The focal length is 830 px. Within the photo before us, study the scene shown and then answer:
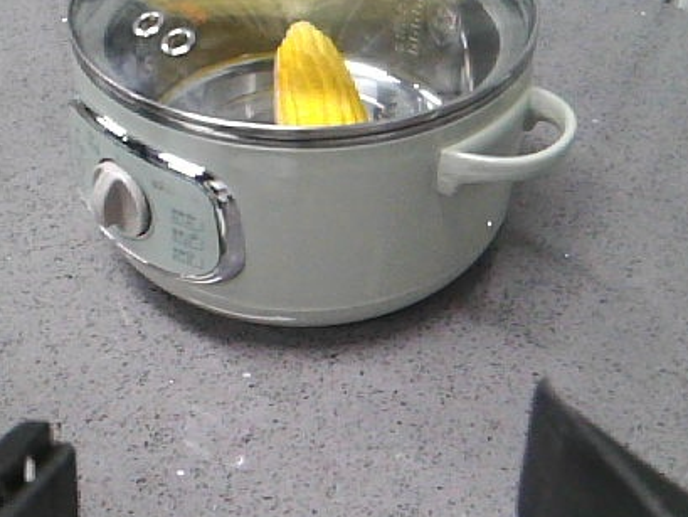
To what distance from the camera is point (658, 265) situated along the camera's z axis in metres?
0.499

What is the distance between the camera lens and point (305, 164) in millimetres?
348

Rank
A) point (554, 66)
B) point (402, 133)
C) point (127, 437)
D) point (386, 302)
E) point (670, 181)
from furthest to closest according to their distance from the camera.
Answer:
point (554, 66), point (670, 181), point (386, 302), point (127, 437), point (402, 133)

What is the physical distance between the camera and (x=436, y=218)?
0.394 metres

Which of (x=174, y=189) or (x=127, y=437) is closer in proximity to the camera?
(x=174, y=189)

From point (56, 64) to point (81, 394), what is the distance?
32.1 centimetres

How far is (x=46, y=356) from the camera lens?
0.426 meters

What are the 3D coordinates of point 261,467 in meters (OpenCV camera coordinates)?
(-0.039, 0.097, 0.387)

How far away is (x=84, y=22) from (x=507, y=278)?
270 mm

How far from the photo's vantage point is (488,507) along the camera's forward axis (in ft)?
1.246

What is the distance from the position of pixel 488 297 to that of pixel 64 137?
30.6cm

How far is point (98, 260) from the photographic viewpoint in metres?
0.477

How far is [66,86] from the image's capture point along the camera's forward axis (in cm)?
60.5

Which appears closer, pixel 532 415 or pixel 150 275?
pixel 532 415

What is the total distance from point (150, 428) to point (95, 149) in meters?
0.138

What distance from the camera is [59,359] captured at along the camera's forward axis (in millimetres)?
425

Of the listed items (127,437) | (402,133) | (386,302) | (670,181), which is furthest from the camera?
(670,181)

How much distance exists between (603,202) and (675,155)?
7.7 cm

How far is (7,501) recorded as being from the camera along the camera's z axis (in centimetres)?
9.0

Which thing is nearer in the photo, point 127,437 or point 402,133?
point 402,133

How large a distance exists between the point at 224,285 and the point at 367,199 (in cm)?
8.6

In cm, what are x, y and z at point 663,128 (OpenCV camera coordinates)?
(22.0, -9.0, 59.7)

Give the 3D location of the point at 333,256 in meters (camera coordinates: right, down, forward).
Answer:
(-0.005, -0.001, 0.386)
